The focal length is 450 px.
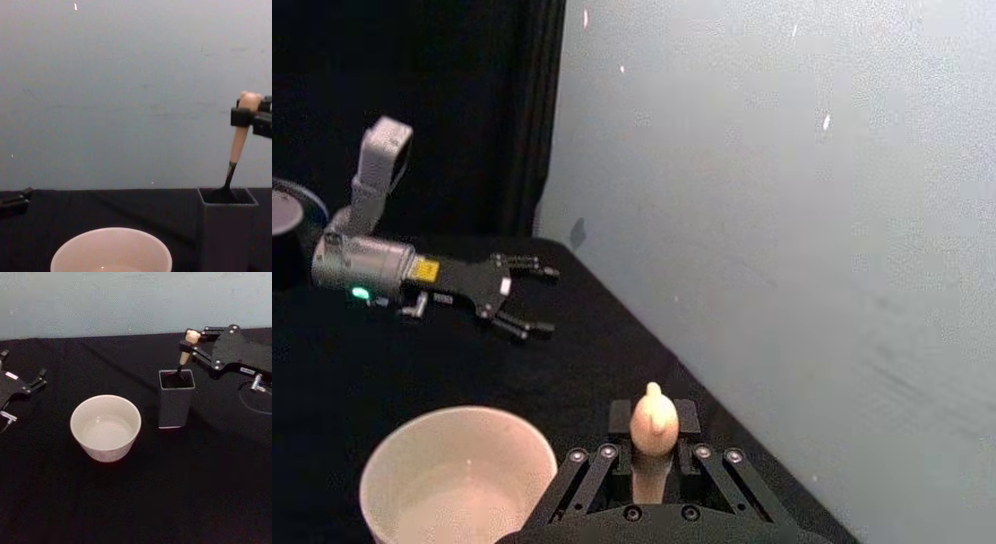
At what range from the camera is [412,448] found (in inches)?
13.53

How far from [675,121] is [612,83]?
212 mm

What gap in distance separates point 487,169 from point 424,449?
2.529 ft

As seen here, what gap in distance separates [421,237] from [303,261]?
0.45m

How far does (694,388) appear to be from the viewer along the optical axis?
59.1cm

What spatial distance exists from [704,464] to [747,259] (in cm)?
44.2

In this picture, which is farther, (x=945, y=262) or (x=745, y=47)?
(x=745, y=47)

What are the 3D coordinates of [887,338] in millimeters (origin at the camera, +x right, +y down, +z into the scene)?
(238, 61, 412)

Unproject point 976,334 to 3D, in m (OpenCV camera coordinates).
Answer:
(0.276, 0.050, 0.352)

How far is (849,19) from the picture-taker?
0.43 meters

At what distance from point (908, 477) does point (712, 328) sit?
0.888 ft

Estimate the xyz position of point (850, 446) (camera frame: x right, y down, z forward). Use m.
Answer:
(0.219, 0.174, 0.442)

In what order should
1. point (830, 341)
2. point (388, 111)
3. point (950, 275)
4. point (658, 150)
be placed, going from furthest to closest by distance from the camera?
point (388, 111) → point (658, 150) → point (830, 341) → point (950, 275)

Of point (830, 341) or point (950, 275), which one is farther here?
point (830, 341)

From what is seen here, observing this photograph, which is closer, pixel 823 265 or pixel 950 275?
pixel 950 275

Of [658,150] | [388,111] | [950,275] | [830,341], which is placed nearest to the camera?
[950,275]

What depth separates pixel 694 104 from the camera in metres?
0.62

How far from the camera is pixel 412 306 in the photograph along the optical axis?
420mm

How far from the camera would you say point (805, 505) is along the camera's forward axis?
0.45m

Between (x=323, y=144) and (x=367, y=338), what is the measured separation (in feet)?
1.65

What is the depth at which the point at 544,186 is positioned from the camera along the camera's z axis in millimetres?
1060

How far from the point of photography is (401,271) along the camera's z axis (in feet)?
1.36

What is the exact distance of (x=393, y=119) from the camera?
869 mm
